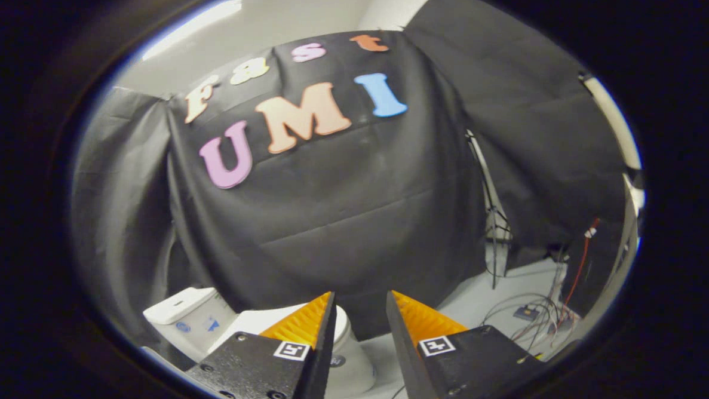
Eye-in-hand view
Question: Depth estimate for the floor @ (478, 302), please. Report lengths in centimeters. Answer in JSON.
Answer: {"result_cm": 57.2}

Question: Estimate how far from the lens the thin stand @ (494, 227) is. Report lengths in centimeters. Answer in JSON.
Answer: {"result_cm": 83.5}

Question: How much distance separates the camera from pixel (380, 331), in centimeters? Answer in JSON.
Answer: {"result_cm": 65.6}

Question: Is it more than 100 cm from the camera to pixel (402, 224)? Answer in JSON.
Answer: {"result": false}

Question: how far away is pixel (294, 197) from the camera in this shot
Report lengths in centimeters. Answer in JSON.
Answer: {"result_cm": 71.3}

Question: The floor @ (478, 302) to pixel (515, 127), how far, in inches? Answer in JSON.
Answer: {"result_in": 35.5}

